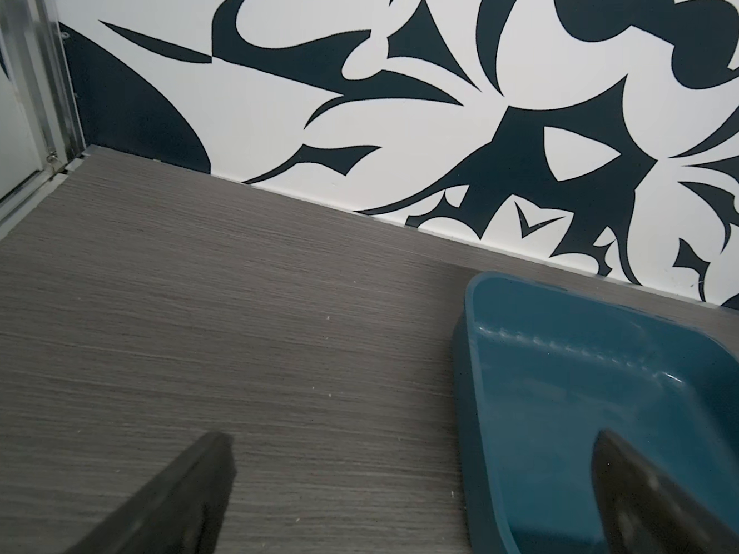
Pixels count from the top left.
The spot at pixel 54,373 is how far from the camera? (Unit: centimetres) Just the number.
28.5
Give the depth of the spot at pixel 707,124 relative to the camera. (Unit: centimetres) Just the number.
41.8
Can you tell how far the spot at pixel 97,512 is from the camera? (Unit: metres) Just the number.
0.245
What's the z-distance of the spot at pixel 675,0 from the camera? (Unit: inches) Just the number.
13.1
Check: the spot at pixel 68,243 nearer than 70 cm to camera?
yep
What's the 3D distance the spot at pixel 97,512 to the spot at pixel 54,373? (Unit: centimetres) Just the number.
9.7
